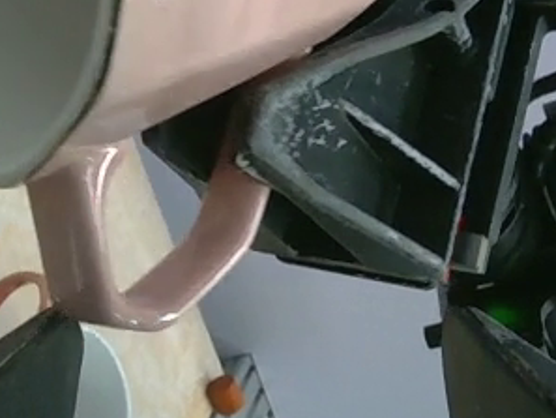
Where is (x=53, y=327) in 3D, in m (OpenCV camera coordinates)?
(-0.037, 0.019, 0.131)

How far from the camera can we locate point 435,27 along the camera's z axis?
7.70 inches

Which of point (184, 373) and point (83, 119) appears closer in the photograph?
point (83, 119)

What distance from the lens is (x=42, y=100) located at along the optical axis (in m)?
0.113

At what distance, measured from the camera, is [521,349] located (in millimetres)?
117

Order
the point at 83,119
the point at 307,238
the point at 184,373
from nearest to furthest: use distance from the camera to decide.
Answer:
1. the point at 83,119
2. the point at 307,238
3. the point at 184,373

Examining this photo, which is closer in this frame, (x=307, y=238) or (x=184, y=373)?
(x=307, y=238)

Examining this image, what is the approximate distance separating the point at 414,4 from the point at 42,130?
0.405ft

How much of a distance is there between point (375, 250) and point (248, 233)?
41mm

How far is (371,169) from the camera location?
189 millimetres

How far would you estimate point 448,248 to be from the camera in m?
0.201

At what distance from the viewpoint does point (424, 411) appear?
88.4cm

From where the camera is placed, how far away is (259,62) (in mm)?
127

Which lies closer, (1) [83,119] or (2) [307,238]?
(1) [83,119]

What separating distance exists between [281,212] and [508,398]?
0.095 m

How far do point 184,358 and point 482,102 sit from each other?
1.936 feet

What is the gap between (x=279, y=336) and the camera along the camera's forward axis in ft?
2.919

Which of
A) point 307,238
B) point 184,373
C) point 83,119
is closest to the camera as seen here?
point 83,119

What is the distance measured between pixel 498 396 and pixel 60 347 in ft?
0.231

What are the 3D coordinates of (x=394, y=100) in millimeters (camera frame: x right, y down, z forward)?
(28, -26, 197)

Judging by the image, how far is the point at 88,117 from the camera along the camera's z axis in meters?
0.102

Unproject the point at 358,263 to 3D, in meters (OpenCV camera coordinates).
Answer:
(0.020, 0.014, 0.206)
